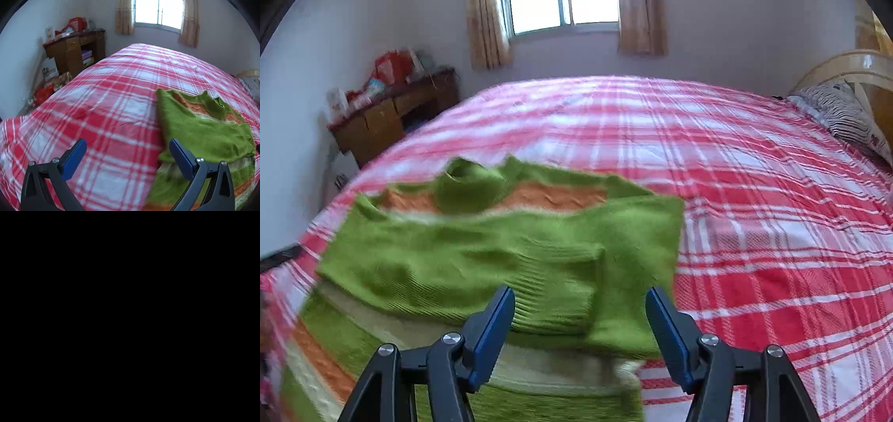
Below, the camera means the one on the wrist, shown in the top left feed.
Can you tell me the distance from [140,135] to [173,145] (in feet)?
0.26

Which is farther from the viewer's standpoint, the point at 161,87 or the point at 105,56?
the point at 105,56

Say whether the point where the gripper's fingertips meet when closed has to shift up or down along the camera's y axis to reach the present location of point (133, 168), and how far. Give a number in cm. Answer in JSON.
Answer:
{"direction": "down", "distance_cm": 5.1}

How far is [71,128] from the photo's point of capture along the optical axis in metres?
0.17

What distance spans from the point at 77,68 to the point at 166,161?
1593mm

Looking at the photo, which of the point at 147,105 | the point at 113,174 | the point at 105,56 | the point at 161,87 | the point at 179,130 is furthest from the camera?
the point at 105,56

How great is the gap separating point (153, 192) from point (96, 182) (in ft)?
0.27

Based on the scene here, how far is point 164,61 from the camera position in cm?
50.7

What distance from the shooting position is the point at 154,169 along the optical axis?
12.8cm

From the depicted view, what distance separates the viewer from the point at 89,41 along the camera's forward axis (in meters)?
1.33

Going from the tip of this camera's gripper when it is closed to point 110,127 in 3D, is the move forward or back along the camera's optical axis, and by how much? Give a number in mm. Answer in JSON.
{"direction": "forward", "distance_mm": 46}

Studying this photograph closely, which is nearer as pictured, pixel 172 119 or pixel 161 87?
pixel 172 119

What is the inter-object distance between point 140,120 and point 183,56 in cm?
92.9

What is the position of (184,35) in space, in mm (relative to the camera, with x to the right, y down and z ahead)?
(1038, -1360, 1174)

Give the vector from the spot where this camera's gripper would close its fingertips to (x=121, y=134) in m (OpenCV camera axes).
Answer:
(-0.009, 0.006, 0.039)

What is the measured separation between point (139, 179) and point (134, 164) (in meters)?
0.03

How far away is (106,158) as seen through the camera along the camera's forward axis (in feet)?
0.45

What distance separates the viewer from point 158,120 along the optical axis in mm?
195

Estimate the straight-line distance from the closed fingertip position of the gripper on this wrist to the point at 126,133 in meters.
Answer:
0.04

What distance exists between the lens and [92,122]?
181 millimetres

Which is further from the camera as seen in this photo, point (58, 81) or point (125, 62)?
point (58, 81)

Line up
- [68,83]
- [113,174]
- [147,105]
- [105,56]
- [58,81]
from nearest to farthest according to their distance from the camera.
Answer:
[113,174], [147,105], [68,83], [58,81], [105,56]

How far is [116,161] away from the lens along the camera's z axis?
0.14 m

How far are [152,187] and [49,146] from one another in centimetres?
18.6

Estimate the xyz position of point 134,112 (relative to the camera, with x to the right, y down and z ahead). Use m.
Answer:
(0.017, 0.005, 0.205)

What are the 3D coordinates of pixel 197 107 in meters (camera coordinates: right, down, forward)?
(0.198, -0.009, 0.226)

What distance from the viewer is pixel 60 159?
0.07 metres
